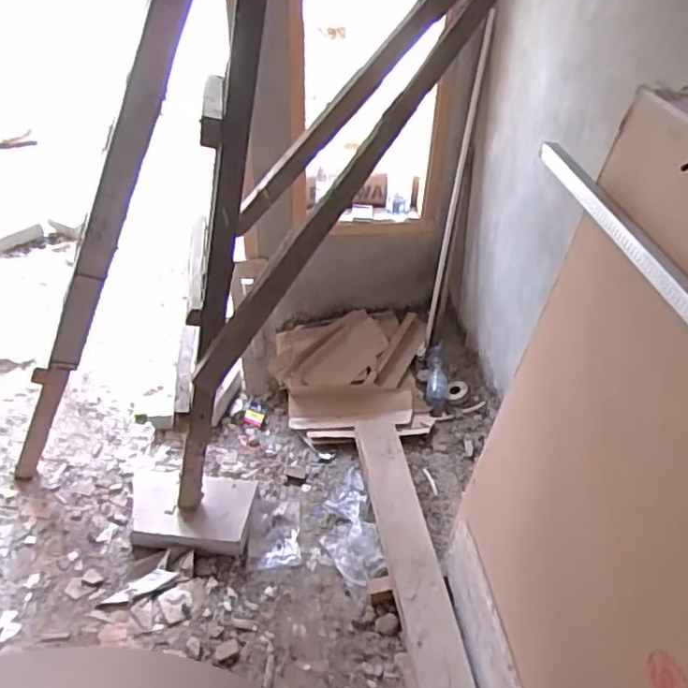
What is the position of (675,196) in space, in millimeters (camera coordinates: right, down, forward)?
(469, -209, 871)

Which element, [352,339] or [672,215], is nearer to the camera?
[672,215]

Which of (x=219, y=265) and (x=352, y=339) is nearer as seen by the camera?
(x=219, y=265)

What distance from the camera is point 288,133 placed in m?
1.90

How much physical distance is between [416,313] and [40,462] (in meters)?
1.32

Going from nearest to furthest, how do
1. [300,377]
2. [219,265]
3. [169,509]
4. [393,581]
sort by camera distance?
[219,265]
[393,581]
[169,509]
[300,377]

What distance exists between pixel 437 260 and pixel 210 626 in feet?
4.39

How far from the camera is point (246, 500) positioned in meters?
1.75

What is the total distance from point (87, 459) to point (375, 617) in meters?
1.01

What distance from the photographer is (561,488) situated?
1.14 meters

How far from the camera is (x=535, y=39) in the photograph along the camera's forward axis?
1.49 m

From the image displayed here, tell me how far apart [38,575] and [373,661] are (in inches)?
35.27

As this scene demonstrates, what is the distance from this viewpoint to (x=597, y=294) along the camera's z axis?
3.422 feet

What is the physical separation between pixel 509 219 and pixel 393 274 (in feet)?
1.87

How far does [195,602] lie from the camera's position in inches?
63.46

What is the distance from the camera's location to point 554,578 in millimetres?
1152

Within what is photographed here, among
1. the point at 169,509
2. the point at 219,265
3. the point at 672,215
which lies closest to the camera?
the point at 672,215

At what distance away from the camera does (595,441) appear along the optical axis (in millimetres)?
1072

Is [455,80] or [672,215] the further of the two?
[455,80]

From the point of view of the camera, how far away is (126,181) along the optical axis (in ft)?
4.65

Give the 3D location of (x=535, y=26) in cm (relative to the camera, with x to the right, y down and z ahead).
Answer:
(46.1, -76.1, 147.7)

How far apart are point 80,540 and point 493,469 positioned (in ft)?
3.79

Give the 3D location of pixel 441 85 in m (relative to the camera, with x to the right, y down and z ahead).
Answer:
(0.295, -0.778, 1.866)
